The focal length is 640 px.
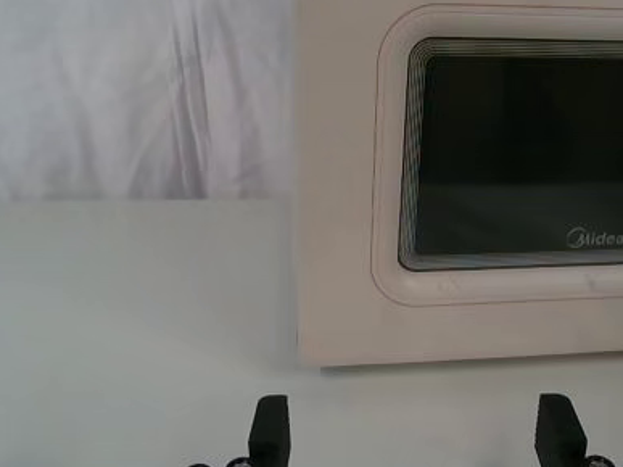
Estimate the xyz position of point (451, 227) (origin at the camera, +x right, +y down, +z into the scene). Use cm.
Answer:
(7.6, -0.3, 33.9)

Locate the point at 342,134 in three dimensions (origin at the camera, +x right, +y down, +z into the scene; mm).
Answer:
(15, -48, 306)

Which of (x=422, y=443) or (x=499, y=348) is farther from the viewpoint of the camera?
(x=499, y=348)

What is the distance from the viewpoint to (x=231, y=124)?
2.233 feet

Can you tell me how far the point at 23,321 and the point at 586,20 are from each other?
401mm

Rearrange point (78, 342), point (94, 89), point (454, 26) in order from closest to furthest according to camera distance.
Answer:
1. point (454, 26)
2. point (78, 342)
3. point (94, 89)

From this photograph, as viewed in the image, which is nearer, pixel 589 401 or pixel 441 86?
pixel 441 86

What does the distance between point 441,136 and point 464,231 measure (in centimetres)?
5.7

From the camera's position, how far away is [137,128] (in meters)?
0.682

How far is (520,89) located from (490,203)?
0.208 feet

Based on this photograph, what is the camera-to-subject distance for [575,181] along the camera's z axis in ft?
1.091

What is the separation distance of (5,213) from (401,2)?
477mm

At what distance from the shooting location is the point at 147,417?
1.202 ft

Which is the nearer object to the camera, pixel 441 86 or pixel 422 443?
pixel 441 86

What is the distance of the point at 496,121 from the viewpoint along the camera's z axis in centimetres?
31.4

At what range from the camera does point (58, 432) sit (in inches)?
14.16

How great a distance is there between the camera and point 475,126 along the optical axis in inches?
12.36

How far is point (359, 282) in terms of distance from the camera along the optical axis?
1.130 feet

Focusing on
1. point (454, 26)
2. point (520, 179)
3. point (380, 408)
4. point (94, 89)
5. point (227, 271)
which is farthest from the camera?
point (94, 89)

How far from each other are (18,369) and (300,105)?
24.9 cm

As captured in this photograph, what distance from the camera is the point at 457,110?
0.309m

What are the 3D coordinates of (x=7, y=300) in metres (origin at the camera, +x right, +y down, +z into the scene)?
(-0.216, 0.047, 0.482)

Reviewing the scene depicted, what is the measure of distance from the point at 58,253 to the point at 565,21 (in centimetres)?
43.1
